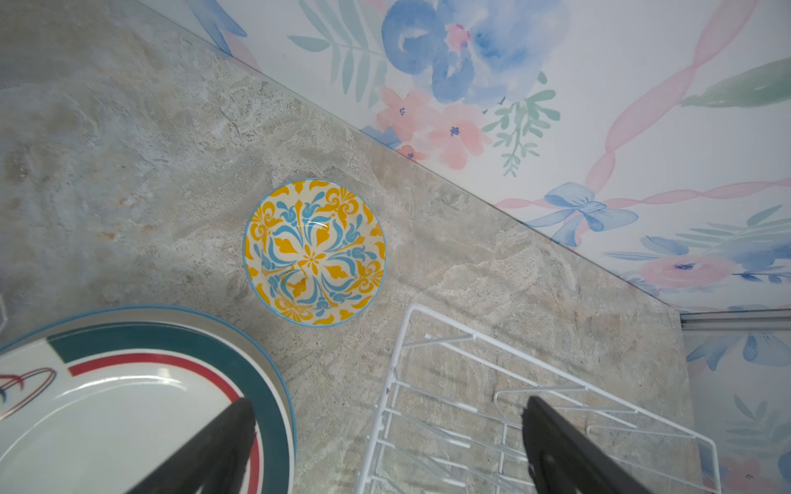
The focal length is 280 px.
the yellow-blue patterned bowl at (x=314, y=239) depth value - 28.5 centimetres
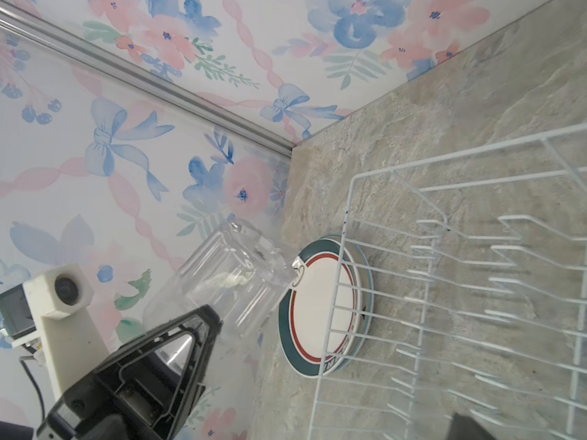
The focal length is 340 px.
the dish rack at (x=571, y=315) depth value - 30.0 centimetres
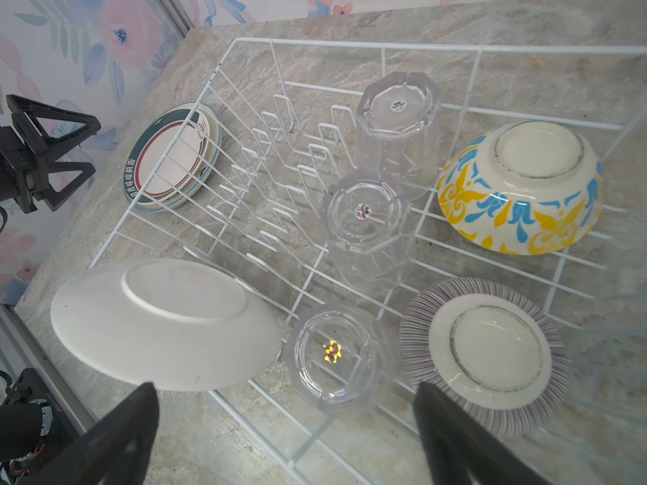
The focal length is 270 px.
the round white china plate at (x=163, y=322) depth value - 20.3 centimetres
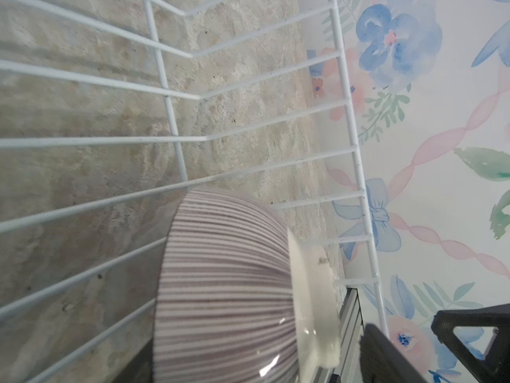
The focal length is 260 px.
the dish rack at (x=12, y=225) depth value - 10.7 centimetres
